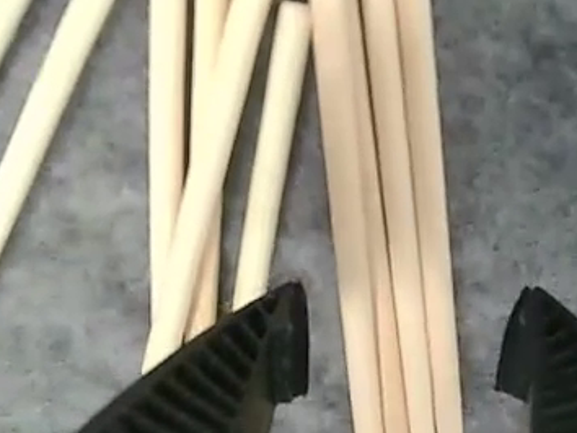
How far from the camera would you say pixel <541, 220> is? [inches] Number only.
5.5
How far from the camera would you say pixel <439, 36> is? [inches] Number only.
5.1
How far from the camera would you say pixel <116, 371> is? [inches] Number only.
6.1
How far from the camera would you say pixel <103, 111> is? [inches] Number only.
5.4
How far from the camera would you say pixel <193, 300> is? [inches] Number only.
5.7
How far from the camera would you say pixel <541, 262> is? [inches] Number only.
5.7
